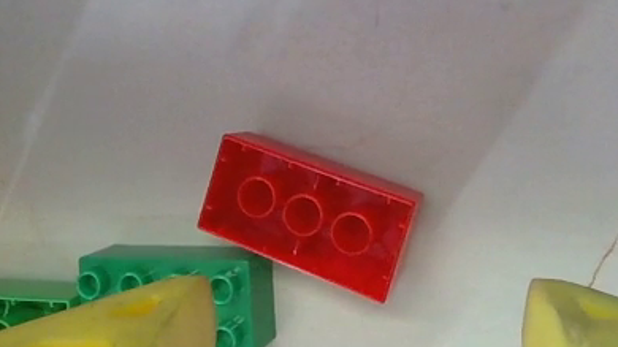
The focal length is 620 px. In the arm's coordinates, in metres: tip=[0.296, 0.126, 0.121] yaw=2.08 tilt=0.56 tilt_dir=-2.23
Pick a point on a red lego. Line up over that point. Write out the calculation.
Red lego: at (309, 216)
Where the gripper would land: (450, 206)
Offset right in the image ≈ -0.041 m
Offset up in the image ≈ -0.001 m
Image right, in the arm's axes = (cos(yaw), sin(yaw)) = (cos(2.08), sin(2.08)) = (-0.487, 0.873)
Image up, in the arm's axes = (-sin(yaw), cos(yaw)) = (-0.873, -0.487)
Move = offset right * image right + offset up * image up = -0.041 * (-0.487, 0.873) + (-0.001) * (-0.873, -0.487) = (0.021, -0.035) m
Goal = tip + move = (0.296, 0.126) + (0.021, -0.035) = (0.317, 0.091) m
Distance to move = sqrt(0.021^2 + (-0.035)^2) = 0.041 m
Lined up already (within 0.02 m)? 0.041 >= 0.02, so no
